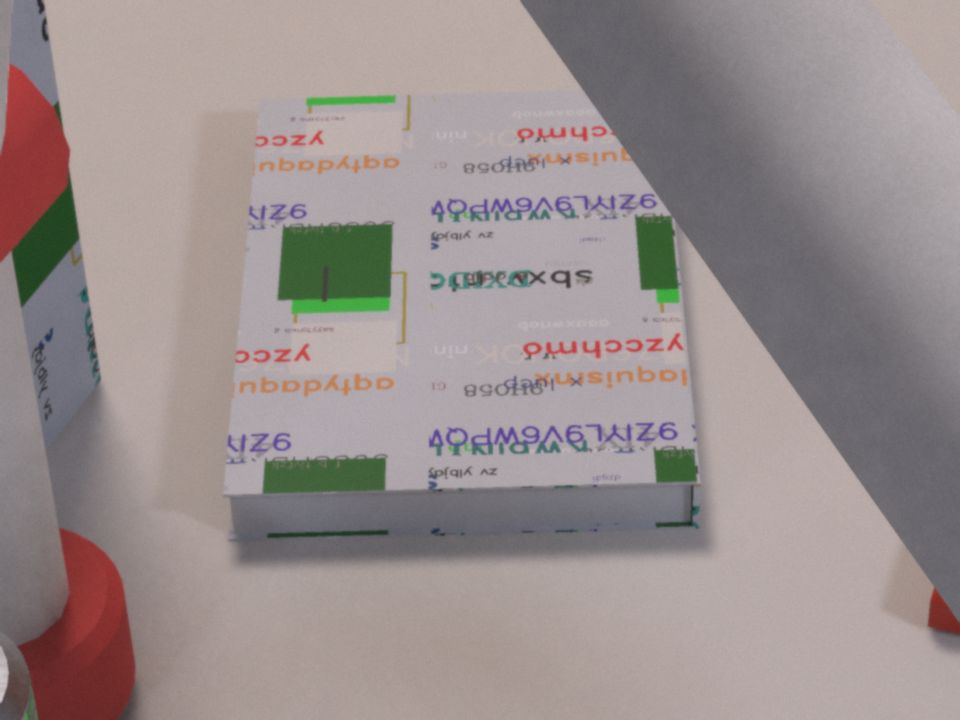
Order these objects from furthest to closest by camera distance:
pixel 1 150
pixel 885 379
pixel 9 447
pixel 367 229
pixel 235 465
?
pixel 367 229
pixel 235 465
pixel 9 447
pixel 1 150
pixel 885 379

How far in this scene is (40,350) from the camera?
83.5 centimetres

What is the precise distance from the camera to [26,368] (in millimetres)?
703

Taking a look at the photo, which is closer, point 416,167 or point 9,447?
point 9,447

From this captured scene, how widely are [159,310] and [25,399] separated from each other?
7.94 inches

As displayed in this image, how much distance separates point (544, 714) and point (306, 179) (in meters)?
0.233

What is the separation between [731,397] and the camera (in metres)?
0.863

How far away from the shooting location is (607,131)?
0.940 meters

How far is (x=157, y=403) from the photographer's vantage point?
86.9cm

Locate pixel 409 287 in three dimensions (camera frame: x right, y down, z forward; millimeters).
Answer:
(-22, -22, 880)

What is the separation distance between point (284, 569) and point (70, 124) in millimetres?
239

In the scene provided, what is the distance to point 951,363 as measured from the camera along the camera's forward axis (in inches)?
14.32

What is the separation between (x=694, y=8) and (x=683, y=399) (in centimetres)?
45.5

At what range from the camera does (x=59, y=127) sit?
2.227ft

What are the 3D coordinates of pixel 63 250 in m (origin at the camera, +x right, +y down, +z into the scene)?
(-0.121, -0.032, 0.835)

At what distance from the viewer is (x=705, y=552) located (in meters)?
0.811

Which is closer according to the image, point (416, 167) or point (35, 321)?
point (35, 321)
